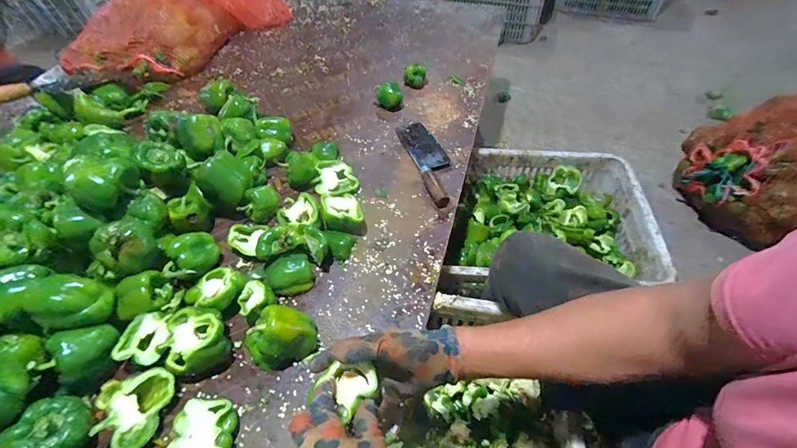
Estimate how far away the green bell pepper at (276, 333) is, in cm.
47.7
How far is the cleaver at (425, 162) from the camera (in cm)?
72.6
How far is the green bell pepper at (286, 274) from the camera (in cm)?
54.0
